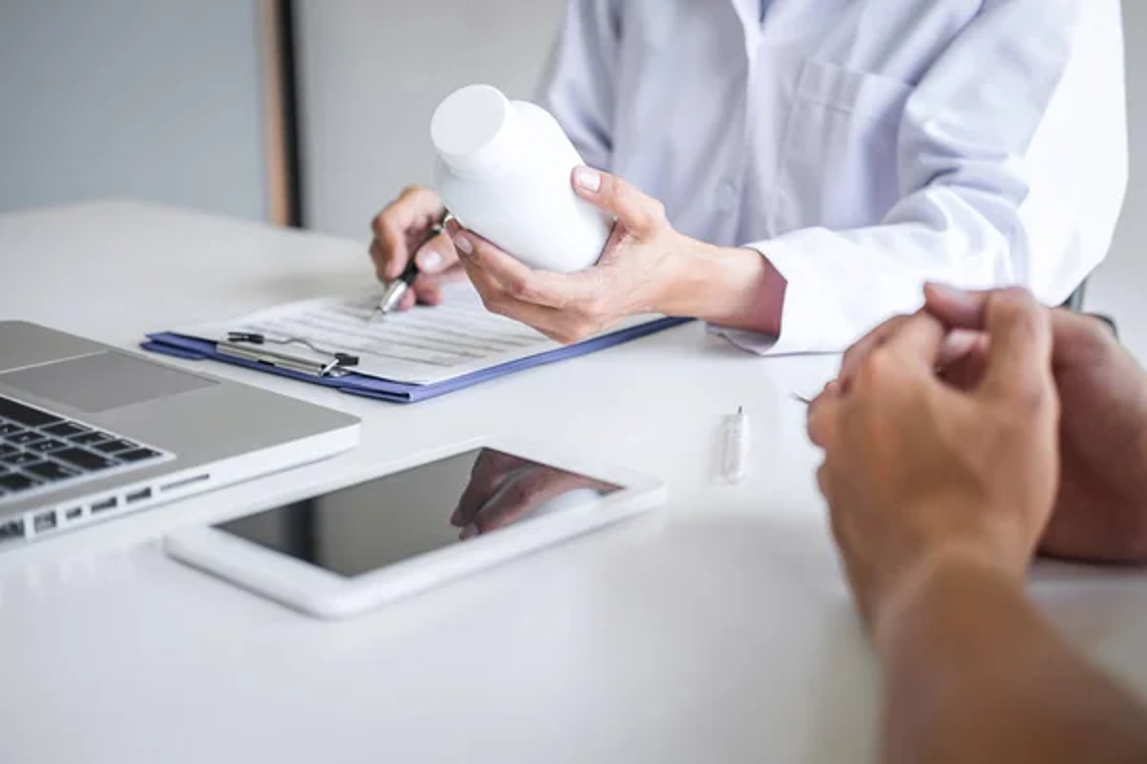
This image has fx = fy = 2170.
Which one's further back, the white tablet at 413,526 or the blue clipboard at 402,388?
The blue clipboard.
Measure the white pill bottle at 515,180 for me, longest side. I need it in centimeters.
10.2 cm.
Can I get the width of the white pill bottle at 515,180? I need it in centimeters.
6.3 cm.
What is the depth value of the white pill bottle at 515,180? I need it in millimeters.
993 mm.
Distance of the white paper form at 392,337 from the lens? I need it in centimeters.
120.5 cm.
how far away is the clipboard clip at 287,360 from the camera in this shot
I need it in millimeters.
1138 mm.
